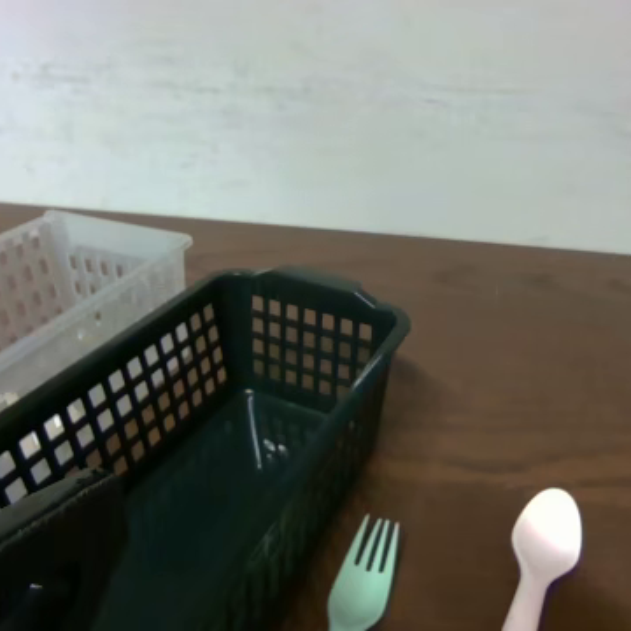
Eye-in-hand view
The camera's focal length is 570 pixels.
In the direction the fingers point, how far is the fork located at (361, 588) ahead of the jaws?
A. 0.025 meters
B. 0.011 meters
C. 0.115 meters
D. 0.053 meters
C.

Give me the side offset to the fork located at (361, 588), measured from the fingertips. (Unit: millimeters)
12 millimeters to the left

